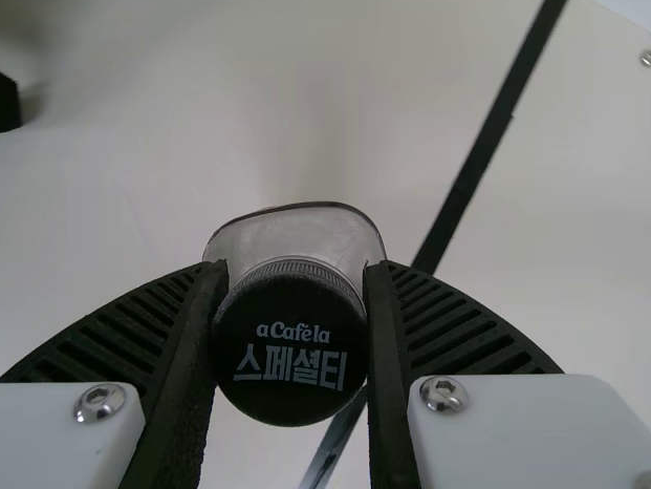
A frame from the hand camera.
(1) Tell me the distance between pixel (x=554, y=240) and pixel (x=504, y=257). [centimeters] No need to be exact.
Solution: 4
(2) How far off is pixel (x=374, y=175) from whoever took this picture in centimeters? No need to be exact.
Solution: 32
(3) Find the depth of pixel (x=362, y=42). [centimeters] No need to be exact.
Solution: 32
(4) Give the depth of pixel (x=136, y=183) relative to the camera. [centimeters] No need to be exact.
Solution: 32
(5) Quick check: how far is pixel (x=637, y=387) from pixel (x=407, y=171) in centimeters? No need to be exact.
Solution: 25
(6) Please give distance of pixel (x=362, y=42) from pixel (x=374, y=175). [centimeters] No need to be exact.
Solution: 11
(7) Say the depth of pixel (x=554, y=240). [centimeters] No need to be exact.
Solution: 32
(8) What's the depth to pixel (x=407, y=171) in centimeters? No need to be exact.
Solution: 32
